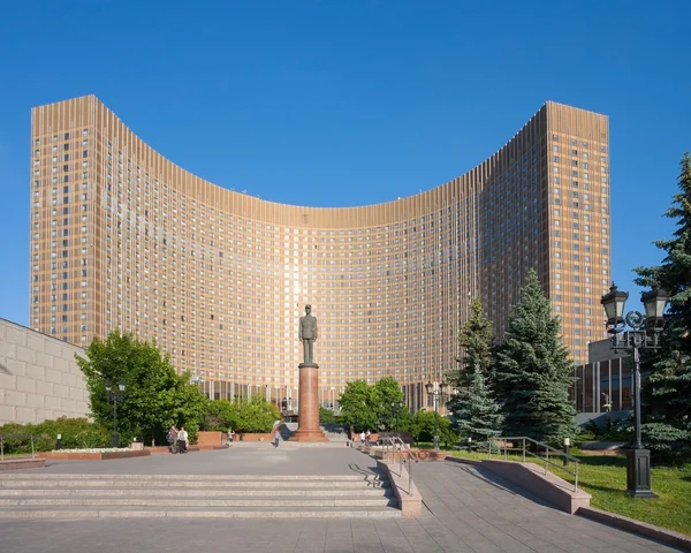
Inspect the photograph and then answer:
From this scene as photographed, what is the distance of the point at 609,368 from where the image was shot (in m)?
78.8

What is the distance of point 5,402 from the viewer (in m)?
43.8

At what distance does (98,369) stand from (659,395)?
33.6 m

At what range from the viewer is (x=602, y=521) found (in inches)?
567

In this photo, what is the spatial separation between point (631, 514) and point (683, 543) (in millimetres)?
2497

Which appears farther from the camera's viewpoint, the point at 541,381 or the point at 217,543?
the point at 541,381

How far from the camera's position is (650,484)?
15.9 metres

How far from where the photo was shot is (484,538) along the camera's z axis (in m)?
13.1

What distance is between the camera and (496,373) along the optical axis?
34438mm

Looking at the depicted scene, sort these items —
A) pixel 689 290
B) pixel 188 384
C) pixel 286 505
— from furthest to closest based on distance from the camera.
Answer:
pixel 188 384
pixel 689 290
pixel 286 505

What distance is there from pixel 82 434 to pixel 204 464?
13690mm

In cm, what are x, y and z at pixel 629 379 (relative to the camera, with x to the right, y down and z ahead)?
(2873, 1043, 7156)

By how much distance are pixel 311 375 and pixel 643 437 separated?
30181mm

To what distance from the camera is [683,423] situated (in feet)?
71.7

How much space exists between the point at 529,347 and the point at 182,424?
2643cm

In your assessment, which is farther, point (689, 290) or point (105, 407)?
point (105, 407)

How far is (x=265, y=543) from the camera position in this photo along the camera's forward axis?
12.4 meters

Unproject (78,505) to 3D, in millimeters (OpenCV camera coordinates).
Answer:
(-6197, 5313, 16438)

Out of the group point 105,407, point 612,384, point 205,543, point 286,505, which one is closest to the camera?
point 205,543

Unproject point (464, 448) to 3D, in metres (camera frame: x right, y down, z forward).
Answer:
(6.18, 8.93, 36.69)

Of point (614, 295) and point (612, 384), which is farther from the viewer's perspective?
point (612, 384)

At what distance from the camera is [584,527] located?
14.0 m

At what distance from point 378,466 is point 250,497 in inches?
192
